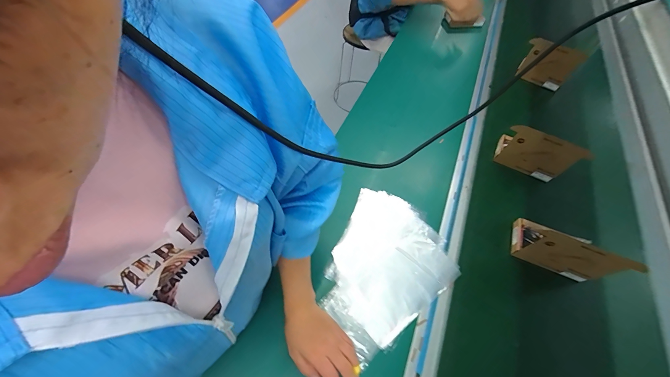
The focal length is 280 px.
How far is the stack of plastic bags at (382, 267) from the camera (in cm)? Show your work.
Edge pixels: (424, 220), (330, 316)
True span ~ 25.6 cm
Apparent span = sqrt((424 - 330)**2 + (316 - 220)**2) = 134 px
Depth = focal length * true span / apparent span = 280 * 25.6 / 134 = 53.5 cm
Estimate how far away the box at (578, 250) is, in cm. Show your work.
Edge pixels: (513, 221), (645, 272)
True span ~ 25.8 cm
Apparent span = sqrt((645 - 513)**2 + (272 - 221)**2) = 142 px
Depth = focal length * true span / apparent span = 280 * 25.8 / 142 = 50.9 cm
